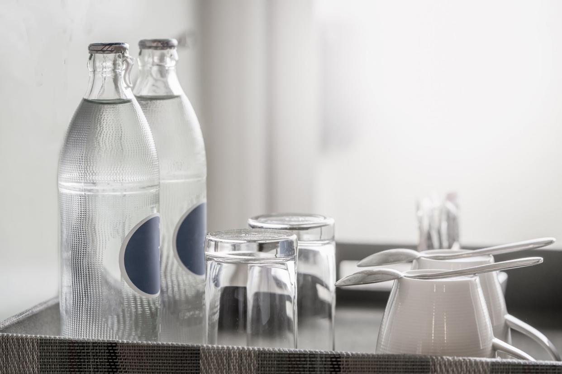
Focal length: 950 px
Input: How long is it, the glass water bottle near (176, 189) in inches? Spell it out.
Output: ten inches
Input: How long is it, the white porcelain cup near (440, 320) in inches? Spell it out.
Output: four inches
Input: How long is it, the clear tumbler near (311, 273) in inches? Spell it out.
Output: four inches
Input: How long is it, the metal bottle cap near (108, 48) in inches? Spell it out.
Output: one inch
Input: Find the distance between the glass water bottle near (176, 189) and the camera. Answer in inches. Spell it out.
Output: thirty inches
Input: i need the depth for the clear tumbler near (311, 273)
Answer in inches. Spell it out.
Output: twenty-nine inches
